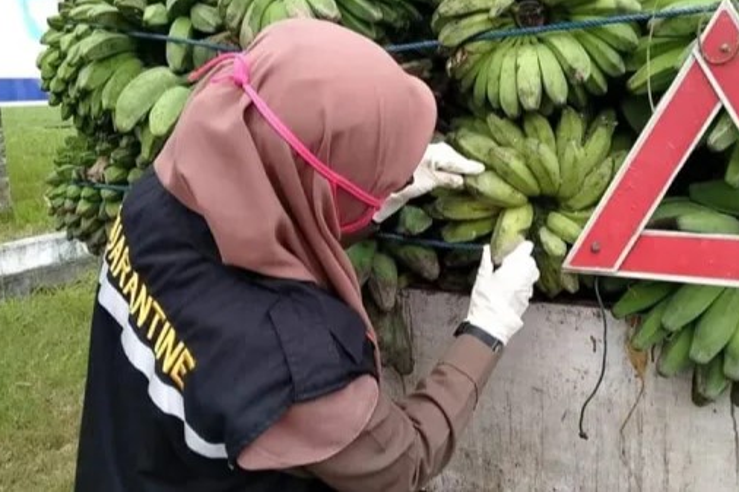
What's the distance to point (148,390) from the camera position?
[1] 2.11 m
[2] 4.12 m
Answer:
[1] 2.11 m
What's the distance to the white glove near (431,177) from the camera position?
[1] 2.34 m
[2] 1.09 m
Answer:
[1] 2.34 m
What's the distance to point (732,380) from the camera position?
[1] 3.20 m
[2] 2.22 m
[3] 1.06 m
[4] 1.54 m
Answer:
[2] 2.22 m
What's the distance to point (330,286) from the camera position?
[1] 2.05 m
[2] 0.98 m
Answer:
[1] 2.05 m
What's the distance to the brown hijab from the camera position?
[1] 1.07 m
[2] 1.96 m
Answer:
[2] 1.96 m
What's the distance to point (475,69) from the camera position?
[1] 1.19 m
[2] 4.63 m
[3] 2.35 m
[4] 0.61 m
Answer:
[3] 2.35 m
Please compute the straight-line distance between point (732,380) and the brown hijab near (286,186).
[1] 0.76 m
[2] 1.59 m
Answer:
[1] 0.76 m
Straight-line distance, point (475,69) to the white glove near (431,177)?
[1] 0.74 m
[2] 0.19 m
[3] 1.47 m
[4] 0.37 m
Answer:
[2] 0.19 m
